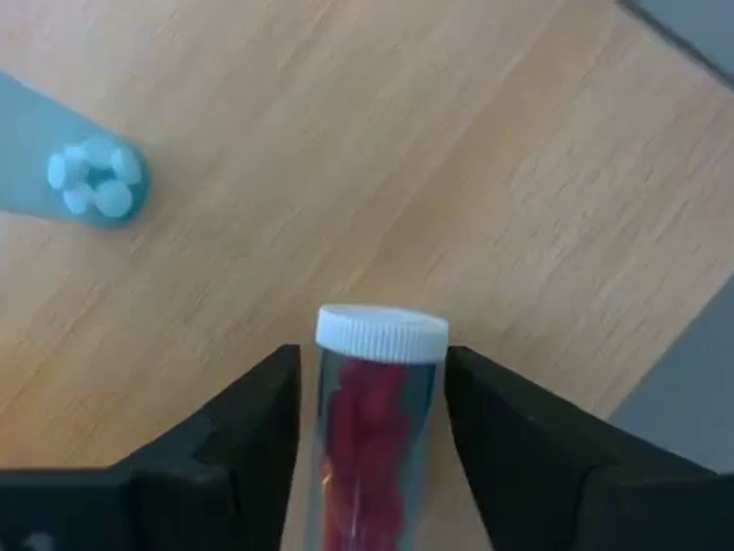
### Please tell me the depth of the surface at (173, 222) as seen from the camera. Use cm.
11.5 centimetres

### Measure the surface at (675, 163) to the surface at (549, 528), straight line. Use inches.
3.4 inches

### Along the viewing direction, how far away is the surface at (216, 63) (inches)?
4.5 inches

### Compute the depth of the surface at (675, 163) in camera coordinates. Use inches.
4.5 inches

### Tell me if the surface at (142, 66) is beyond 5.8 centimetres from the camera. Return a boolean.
true

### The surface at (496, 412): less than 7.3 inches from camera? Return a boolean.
true

